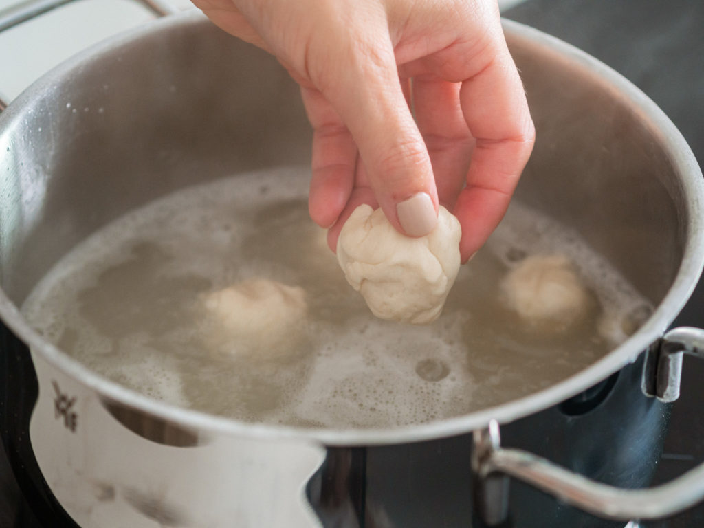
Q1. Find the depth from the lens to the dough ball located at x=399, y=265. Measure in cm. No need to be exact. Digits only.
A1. 37

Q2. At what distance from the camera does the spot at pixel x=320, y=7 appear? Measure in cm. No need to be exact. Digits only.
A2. 33

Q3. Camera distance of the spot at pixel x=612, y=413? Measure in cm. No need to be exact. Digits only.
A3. 30

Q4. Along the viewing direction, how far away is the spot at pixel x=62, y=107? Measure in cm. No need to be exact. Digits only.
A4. 41

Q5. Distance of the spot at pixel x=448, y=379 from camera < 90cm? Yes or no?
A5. Yes.

